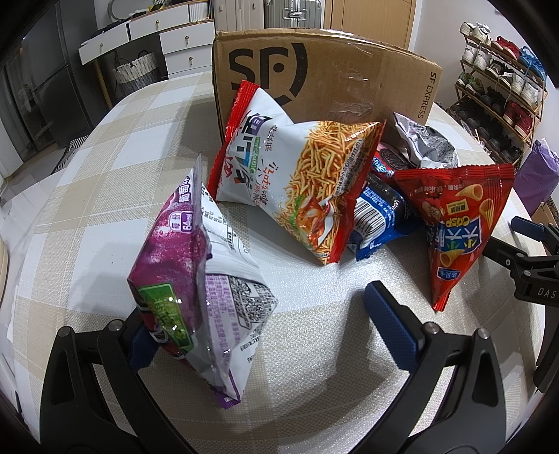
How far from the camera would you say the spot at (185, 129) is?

21.9 cm

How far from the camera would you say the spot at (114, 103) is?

119.8 cm

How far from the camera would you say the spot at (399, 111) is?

16.3 cm

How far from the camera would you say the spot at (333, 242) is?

11.9 cm

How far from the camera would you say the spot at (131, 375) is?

4.1 cm

